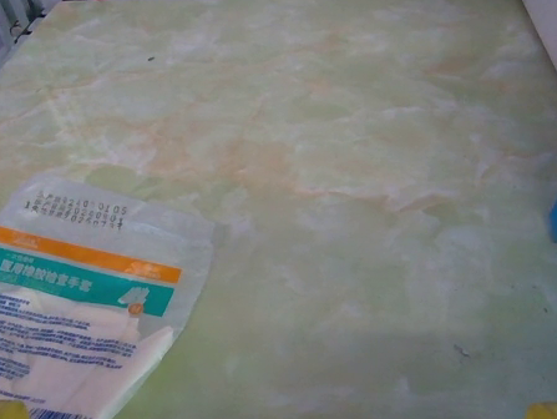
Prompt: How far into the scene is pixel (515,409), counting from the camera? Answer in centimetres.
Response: That's 15.5 centimetres.

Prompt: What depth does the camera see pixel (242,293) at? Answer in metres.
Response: Its depth is about 0.192 metres.

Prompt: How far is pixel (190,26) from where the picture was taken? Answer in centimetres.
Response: The depth is 35.4 centimetres.

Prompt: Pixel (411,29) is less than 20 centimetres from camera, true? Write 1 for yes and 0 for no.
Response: 0

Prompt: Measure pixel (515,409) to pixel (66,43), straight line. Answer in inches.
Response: Looks like 13.7 inches.

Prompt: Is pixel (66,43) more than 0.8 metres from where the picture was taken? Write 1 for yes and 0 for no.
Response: 0

